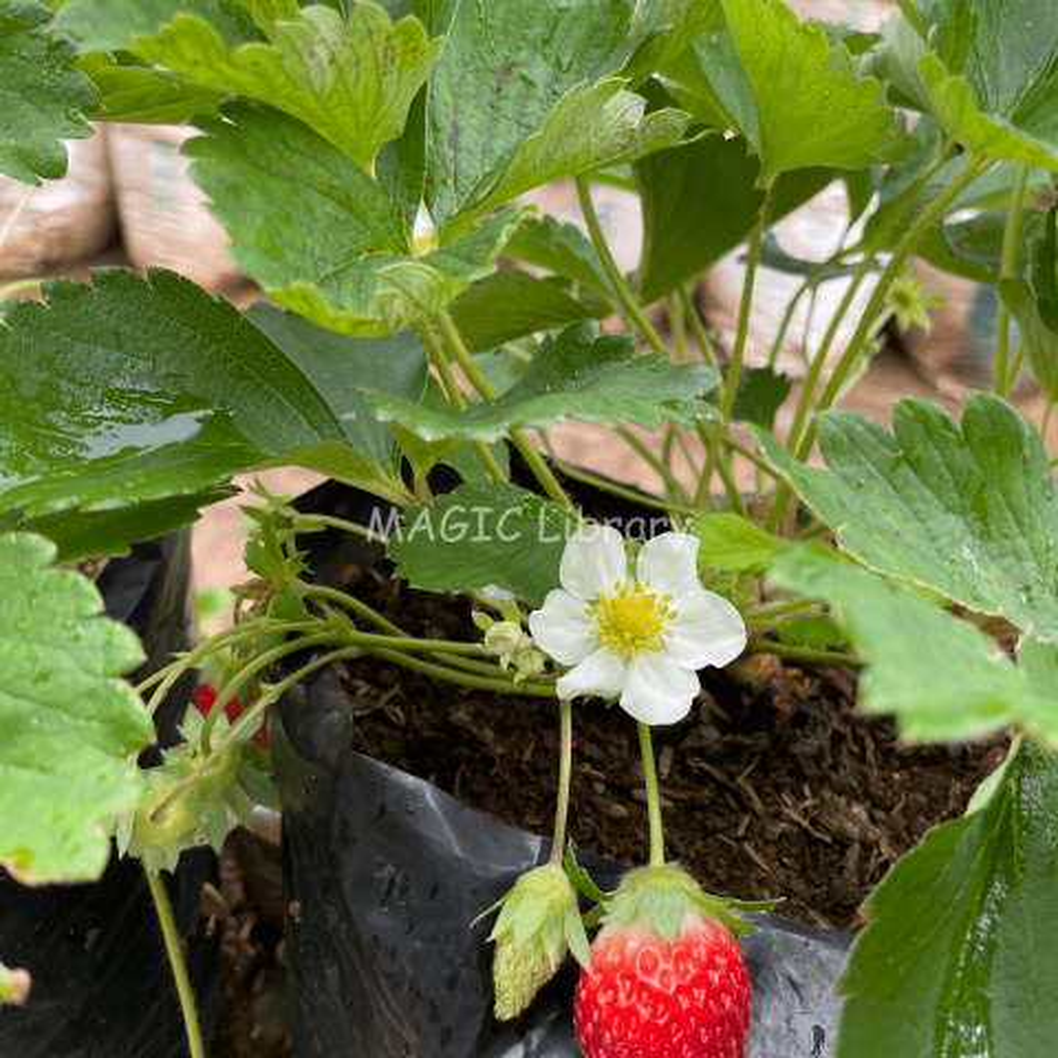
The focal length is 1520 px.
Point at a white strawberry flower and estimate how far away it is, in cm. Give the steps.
Location: (635, 622)
Endpoints: (558, 576), (726, 664)
Span in the image = √((726 − 558)² + (664 − 576)²) = 190 px
Real span ≈ 3.1 cm
Distance = focal length × real span / span in the image = 1520 × 3.1 / 190 = 24.8 cm
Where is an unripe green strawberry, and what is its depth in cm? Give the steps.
Location: (534, 937)
Endpoints: (505, 1019), (558, 867)
Span in the image = √((558 − 505)² + (1019 − 867)²) = 161 px
Real span ≈ 2.5 cm
Distance = focal length × real span / span in the image = 1520 × 2.5 / 161 = 23.6 cm
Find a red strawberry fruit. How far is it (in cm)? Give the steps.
Location: (230, 710)
Endpoints: (197, 691), (267, 732)
Span in the image = √((267 − 197)² + (732 − 691)²) = 81 px
Real span ≈ 1.8 cm
Distance = focal length × real span / span in the image = 1520 × 1.8 / 81 = 33.8 cm
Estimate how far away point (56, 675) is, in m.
0.199
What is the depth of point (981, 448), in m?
0.221
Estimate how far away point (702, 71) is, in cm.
28.3
